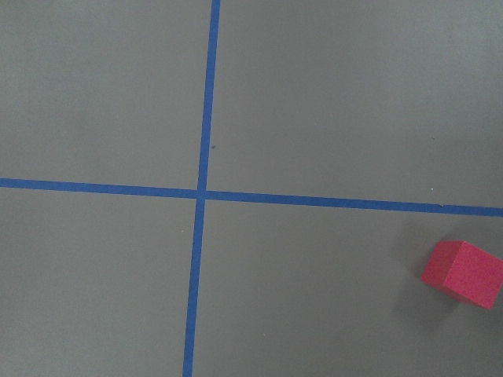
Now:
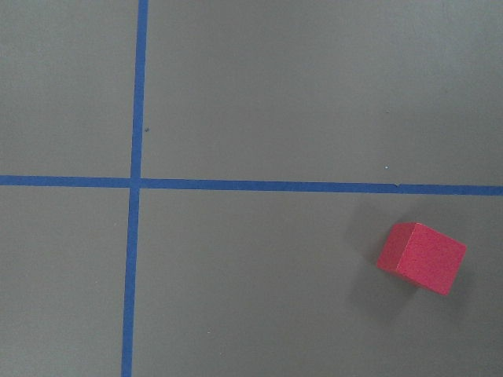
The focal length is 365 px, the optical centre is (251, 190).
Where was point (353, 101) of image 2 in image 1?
[402, 127]
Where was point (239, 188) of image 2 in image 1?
[295, 202]
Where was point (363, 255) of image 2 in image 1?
[408, 270]
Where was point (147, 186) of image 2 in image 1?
[212, 198]
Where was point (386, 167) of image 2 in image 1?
[431, 189]
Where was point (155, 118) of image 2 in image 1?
[221, 137]
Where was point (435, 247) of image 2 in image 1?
[479, 264]
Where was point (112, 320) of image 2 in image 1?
[176, 319]
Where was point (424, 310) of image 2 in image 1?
[464, 324]
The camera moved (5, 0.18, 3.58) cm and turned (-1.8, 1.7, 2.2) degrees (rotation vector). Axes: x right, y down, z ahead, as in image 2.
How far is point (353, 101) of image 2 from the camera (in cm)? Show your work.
Match in image 1: (402, 127)
Lens distortion: small
Corrected for the turn = (402, 127) rotated by (1.8, -1.7, -2.2) degrees = (388, 110)
Disparity in x = 388 - 353 = 35 px
Pixels from centre = 388 - 251 = 137 px
Depth = (focal length · move right - pixels from centre · move ahead) / disparity = (365 · 5 - 137 · 3.58) / 35 = (1825 - 490.46) / 35 = 1334.54 / 35 = 38.1 cm
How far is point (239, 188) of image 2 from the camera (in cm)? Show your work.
Match in image 1: (295, 202)
Lens distortion: small
Corrected for the turn = (295, 202) rotated by (1.8, -1.7, -2.2) degrees = (284, 189)
Disparity in x = 284 - 239 = 45 px
Pixels from centre = 284 - 251 = 33 px
Depth = (focal length · move right - pixels from centre · move ahead) / disparity = (365 · 5 - 33 · 3.58) / 45 = (1825 - 118.14) / 45 = 1706.86 / 45 = 37.9 cm
